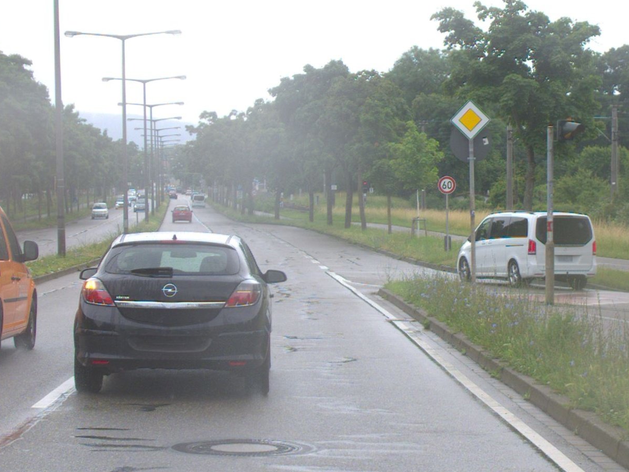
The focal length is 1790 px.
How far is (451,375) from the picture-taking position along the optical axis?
18.4m

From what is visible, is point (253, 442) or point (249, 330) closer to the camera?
point (253, 442)

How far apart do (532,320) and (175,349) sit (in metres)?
5.49

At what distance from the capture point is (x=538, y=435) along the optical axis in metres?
13.1

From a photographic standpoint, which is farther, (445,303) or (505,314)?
(445,303)

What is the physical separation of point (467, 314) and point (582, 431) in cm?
1080

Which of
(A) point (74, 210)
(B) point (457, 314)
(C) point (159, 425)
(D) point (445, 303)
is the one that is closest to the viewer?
(C) point (159, 425)

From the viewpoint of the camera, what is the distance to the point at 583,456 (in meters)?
11.8

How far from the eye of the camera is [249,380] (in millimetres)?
14836

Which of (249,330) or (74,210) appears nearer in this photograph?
(249,330)

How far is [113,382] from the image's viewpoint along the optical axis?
14480 millimetres

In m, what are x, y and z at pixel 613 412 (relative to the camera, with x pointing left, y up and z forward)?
(-2.22, -1.30, 13.27)

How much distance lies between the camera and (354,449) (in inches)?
475

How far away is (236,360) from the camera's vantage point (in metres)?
14.5

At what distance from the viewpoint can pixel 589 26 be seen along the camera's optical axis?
174 ft

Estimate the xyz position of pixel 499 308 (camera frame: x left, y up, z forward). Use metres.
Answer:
(-2.26, -0.87, 21.79)

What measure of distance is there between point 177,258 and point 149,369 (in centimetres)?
92

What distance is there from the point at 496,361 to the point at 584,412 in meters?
5.88

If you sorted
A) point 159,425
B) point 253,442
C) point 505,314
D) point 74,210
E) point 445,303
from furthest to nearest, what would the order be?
point 74,210 → point 445,303 → point 505,314 → point 159,425 → point 253,442

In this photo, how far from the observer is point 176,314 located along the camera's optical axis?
1440cm

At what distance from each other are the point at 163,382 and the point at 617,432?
390cm

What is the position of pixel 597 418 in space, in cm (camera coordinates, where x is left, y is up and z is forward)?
(-211, -135, 1335)

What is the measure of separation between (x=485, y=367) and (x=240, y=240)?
5.52m
